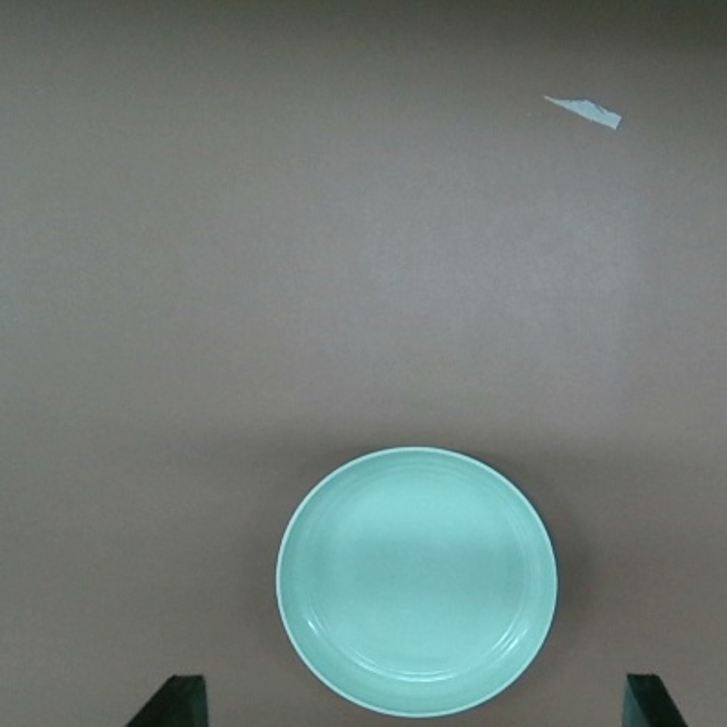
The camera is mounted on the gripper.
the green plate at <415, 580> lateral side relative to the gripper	Left.
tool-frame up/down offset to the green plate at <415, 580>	Down 8.4 cm.
